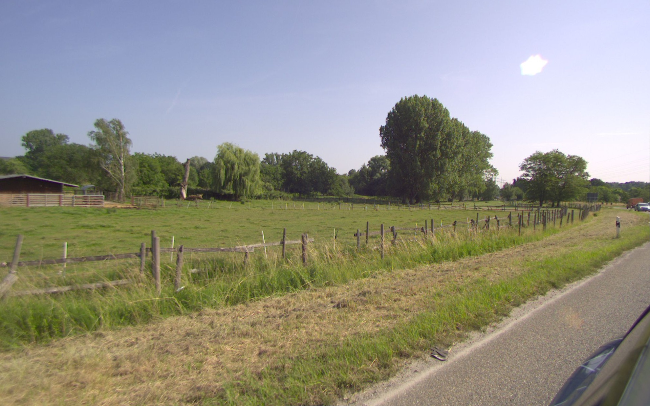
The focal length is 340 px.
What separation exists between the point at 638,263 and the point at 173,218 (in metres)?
37.4

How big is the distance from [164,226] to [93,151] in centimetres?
4025

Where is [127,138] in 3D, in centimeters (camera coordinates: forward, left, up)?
(6095, 3501, 1063)

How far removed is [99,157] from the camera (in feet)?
188

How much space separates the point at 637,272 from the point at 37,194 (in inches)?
2095

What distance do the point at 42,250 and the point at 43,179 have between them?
3701cm

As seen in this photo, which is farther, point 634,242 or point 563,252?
point 634,242

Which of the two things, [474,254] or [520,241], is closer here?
[474,254]

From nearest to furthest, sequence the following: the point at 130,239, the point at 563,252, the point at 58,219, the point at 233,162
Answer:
1. the point at 563,252
2. the point at 130,239
3. the point at 58,219
4. the point at 233,162

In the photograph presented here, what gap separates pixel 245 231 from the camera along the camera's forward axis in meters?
27.3

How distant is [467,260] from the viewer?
37.8 ft

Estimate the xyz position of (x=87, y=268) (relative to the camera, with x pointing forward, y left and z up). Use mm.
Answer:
(11736, 8127, -2336)

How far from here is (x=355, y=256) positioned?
1311cm

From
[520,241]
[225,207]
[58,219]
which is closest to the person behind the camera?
[520,241]

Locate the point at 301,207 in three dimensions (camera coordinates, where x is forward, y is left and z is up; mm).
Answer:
(64849, 3752, -1608)

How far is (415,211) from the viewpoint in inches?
2541

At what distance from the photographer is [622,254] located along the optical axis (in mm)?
9720

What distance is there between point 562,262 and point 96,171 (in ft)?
221

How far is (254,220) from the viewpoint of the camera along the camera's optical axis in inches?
1525

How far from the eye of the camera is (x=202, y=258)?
1303 cm

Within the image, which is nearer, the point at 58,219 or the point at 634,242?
the point at 634,242

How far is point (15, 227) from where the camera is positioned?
2467 cm

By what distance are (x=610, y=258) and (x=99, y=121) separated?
68376mm
